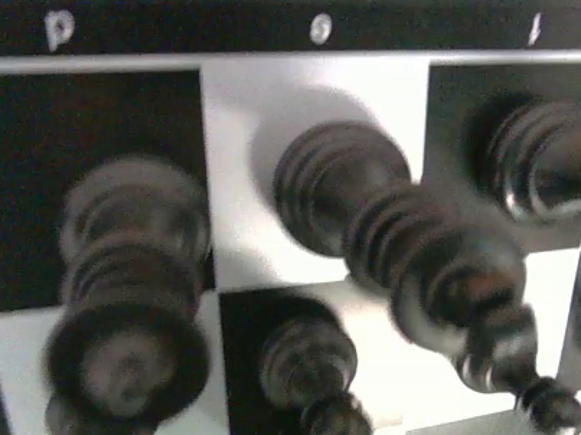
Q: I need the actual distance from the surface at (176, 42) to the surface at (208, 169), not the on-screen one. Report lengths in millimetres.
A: It's about 16 millimetres.
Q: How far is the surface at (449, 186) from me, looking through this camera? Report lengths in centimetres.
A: Looks like 8.6 centimetres.
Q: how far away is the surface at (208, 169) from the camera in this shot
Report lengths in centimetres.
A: I'd estimate 7.7 centimetres.
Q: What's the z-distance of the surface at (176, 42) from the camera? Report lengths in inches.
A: The surface at (176, 42) sits about 2.8 inches away.
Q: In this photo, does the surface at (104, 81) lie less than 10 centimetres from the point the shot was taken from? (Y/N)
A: Y
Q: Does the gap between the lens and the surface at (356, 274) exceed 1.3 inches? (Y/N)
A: Y
